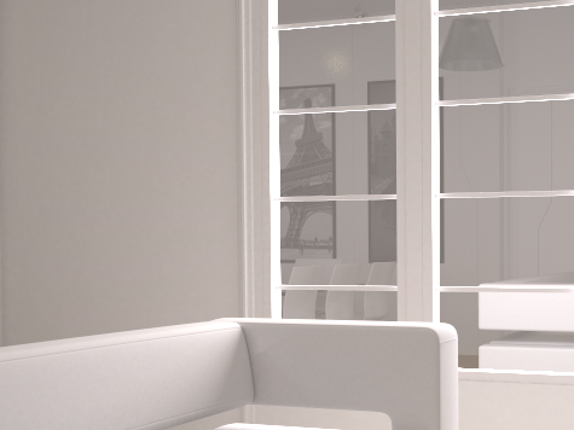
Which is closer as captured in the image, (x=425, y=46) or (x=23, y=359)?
(x=23, y=359)

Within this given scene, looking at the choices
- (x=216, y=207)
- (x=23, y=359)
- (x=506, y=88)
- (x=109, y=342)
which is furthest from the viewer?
(x=216, y=207)

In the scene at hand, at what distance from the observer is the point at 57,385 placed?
8.43 feet

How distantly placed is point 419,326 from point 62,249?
2896 millimetres

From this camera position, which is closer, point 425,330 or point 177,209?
point 425,330

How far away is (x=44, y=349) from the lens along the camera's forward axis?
8.48 feet

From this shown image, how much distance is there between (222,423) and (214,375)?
6.69 feet

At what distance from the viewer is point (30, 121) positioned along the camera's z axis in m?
5.68

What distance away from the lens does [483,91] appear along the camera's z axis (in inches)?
181

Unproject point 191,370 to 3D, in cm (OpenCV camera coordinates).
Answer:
(-27, 44, 306)

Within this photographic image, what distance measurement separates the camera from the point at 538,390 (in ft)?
14.5

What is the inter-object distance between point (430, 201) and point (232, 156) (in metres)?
1.02

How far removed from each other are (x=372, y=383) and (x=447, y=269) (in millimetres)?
1588

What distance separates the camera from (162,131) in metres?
5.31

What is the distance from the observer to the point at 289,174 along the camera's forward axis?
5036mm

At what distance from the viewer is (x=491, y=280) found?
457 cm

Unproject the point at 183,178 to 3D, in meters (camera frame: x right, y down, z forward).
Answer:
(-0.49, -0.17, 5.25)

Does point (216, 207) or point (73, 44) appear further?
point (73, 44)

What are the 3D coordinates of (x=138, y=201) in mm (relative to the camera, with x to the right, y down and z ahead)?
(-719, -64, 5366)

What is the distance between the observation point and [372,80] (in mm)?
4849

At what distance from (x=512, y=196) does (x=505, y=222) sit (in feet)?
0.39

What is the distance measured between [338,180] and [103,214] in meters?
1.27

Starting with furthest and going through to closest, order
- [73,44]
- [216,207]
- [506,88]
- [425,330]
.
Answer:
[73,44], [216,207], [506,88], [425,330]
